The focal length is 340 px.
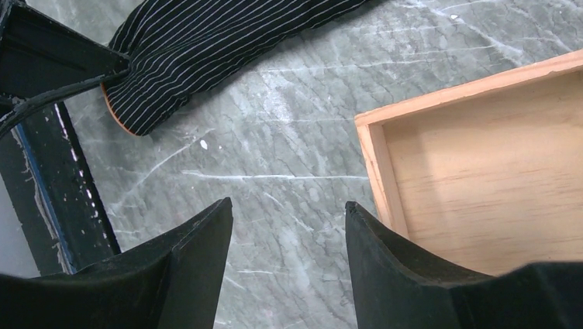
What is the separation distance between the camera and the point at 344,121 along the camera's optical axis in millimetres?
225

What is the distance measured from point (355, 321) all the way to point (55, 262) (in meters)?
0.314

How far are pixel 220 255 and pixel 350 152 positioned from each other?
0.409 feet

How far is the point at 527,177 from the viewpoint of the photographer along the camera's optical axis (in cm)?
18.5

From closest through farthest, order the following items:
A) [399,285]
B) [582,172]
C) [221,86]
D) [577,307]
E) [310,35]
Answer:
[577,307], [399,285], [582,172], [310,35], [221,86]

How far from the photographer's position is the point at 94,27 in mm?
302

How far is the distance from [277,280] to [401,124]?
149mm

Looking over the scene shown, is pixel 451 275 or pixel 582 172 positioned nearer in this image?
pixel 451 275

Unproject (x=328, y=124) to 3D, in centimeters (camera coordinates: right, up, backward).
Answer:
(2.5, 2.7, -23.0)

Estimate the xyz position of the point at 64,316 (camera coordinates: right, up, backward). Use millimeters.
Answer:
(-34, -23, -50)

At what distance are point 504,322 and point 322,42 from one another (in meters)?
0.212

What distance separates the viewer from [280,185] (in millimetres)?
249

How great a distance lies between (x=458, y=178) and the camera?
199 millimetres

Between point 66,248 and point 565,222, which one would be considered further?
point 66,248

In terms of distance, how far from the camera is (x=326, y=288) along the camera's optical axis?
0.802 ft

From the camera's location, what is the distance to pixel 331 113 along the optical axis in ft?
0.749

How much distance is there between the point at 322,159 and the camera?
0.234 metres
